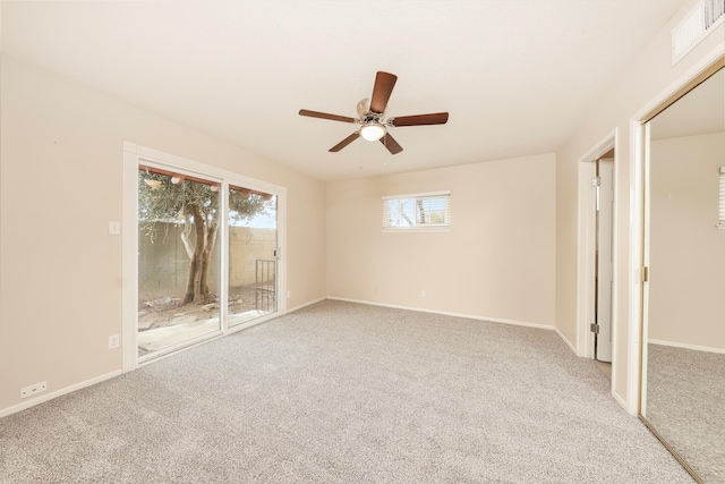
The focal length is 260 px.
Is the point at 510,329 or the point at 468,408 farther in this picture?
the point at 510,329

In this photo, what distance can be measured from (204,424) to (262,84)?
2489 millimetres

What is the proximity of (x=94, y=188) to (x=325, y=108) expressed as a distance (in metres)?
2.07

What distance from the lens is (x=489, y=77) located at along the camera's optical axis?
6.35 feet

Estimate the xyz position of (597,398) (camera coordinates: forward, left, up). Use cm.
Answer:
(193, -178, -118)

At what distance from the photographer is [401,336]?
3270 mm

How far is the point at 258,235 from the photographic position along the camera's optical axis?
3920mm

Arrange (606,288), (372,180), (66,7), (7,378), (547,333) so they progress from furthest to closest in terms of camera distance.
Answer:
(372,180), (547,333), (606,288), (7,378), (66,7)

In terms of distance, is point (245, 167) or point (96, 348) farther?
point (245, 167)

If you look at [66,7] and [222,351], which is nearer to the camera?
[66,7]

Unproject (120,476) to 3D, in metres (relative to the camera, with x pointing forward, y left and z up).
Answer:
(1.29, 1.22, -1.19)

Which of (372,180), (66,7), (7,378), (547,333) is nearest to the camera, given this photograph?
(66,7)

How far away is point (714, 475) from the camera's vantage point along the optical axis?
1282mm

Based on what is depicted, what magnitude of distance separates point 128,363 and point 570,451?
3.42 m

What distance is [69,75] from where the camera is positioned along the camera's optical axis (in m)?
1.96

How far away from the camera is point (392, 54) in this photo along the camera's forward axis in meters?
1.71

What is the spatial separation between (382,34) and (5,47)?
2.46 meters

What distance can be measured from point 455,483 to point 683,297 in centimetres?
201

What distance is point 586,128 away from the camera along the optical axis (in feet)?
8.25

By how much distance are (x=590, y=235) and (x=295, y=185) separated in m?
4.08

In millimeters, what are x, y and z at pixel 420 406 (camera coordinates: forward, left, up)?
(1863, -426, -1200)

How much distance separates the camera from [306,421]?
170 centimetres

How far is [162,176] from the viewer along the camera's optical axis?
276 cm
